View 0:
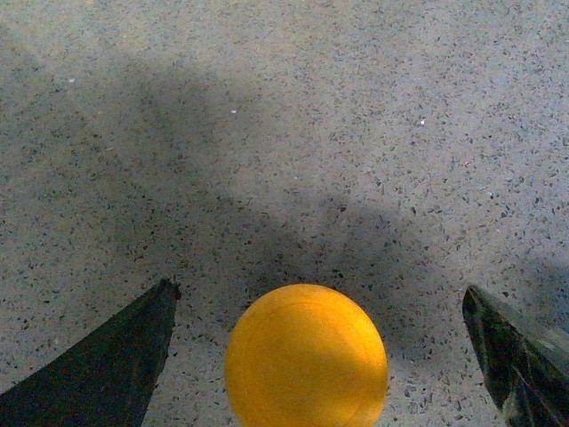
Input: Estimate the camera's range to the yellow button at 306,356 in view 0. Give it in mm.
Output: 76
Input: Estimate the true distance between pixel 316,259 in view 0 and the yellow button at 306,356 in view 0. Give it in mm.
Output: 86
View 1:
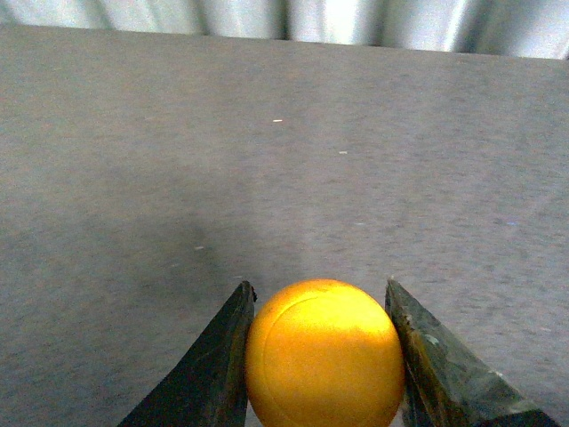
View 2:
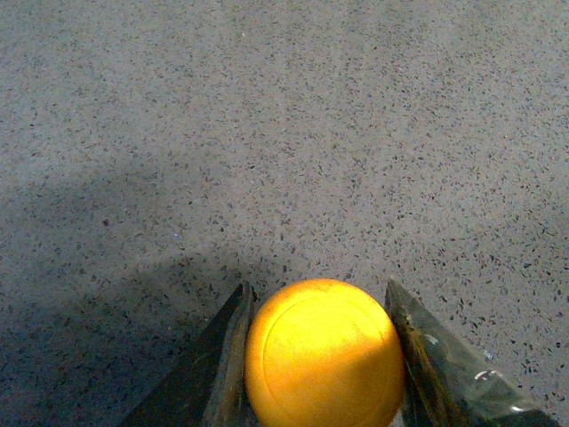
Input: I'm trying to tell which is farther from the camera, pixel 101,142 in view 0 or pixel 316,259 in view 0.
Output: pixel 101,142 in view 0
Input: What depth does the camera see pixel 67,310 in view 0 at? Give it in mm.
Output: 157
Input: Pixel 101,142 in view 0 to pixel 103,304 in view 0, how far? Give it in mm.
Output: 93
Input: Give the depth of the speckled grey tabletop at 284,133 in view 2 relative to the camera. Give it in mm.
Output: 200
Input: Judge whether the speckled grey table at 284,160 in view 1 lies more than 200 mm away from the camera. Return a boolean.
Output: true
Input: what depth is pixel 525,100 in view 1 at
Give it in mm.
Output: 379
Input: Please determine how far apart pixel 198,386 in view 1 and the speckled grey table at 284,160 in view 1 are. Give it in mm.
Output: 295
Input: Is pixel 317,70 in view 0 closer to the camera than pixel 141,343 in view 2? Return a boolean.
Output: false
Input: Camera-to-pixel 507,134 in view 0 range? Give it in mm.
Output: 185
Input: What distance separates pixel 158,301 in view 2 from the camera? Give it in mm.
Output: 152
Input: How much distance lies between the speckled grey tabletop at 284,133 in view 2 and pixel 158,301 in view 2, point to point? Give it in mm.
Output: 110
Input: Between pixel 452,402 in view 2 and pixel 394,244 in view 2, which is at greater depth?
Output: pixel 394,244 in view 2
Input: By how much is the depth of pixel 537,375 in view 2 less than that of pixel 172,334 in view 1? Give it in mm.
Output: 109
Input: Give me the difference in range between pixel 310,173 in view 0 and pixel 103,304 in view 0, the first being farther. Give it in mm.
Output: 24
